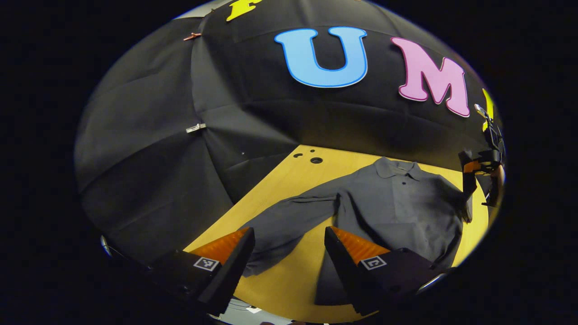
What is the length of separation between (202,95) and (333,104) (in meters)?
0.588

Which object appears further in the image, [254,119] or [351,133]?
[254,119]

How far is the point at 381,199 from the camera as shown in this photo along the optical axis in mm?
336

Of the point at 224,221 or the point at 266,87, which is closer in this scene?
the point at 224,221

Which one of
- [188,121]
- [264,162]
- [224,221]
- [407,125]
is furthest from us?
[264,162]

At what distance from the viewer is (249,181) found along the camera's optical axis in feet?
2.569

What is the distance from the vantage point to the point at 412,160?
467 mm

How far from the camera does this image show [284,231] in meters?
0.298

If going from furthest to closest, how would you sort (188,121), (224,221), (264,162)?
1. (264,162)
2. (188,121)
3. (224,221)

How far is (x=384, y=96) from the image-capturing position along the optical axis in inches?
14.10

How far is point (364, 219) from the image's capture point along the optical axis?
0.932 ft

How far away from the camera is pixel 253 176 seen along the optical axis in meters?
0.784

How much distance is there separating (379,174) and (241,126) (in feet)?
2.145

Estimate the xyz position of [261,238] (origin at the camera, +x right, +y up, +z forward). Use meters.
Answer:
(-0.062, -0.184, 0.283)

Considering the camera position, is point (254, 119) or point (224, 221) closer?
point (224, 221)

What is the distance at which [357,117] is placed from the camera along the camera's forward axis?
18.62 inches

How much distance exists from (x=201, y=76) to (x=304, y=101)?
51.3 centimetres

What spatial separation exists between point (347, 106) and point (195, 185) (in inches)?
29.77

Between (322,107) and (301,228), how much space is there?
0.477 m

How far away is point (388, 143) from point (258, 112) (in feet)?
2.005

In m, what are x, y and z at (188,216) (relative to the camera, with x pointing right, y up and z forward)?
(-0.491, -0.280, 0.540)

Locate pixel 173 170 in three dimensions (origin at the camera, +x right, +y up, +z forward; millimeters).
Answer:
(-505, -25, 487)

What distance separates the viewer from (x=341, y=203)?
353 millimetres
